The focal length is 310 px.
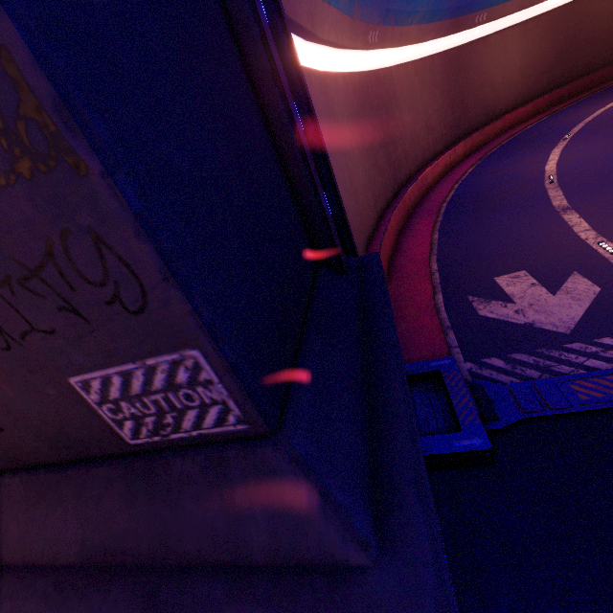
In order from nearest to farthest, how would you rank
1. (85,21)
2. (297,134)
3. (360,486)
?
(85,21)
(360,486)
(297,134)

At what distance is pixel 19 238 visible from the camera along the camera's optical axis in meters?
1.29

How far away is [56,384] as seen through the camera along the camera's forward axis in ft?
5.84

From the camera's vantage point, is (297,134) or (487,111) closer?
(297,134)

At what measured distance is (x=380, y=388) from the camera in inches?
97.3

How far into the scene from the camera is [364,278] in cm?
419

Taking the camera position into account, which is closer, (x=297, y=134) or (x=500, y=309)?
(x=297, y=134)

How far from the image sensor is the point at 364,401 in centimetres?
234

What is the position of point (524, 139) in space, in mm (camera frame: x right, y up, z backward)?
(17018, 13053, -23938)

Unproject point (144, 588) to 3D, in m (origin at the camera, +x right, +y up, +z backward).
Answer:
(-0.97, -1.69, -1.83)

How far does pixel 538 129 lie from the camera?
81.5 feet

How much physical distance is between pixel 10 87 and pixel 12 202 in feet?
1.37

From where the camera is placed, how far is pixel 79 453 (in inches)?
85.0

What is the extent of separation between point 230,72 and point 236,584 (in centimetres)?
353

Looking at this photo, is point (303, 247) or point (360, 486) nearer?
point (360, 486)

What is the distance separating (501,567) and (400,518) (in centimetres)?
441

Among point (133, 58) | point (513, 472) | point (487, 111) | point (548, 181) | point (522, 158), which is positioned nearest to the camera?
point (133, 58)

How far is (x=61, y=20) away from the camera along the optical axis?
1.04m

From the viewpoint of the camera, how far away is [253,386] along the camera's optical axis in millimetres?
1634

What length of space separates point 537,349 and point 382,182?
11.8 meters

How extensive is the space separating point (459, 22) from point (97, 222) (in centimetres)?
3131

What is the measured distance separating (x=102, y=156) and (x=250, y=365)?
1.11 m

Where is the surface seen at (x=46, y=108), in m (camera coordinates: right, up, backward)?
(-0.86, 0.66, -1.02)
